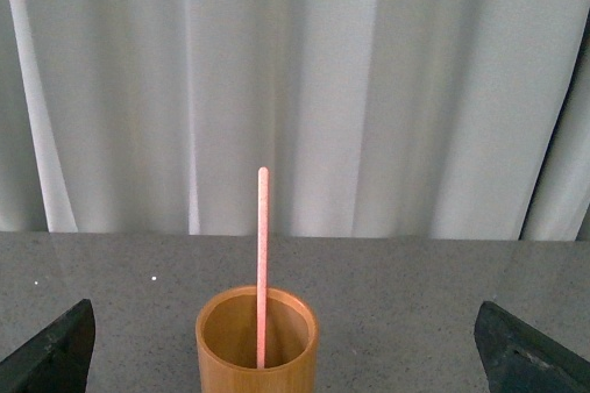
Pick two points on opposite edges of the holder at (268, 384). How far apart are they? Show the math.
Physical span ~ 7.4 cm
Endpoints: (201, 384), (312, 384)
Span in the image = 312 - 201 = 111 px
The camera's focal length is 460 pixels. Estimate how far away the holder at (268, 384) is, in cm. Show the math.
Distance from the camera = focal length * physical span / span in the image = 460 * 7.4 / 111 = 30.7 cm
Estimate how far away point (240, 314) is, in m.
0.350
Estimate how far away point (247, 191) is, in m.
0.619
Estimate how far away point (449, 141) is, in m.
0.586
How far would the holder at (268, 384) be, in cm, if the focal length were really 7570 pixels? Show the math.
Distance from the camera = focal length * physical span / span in the image = 7570 * 7.4 / 111 = 504.7 cm
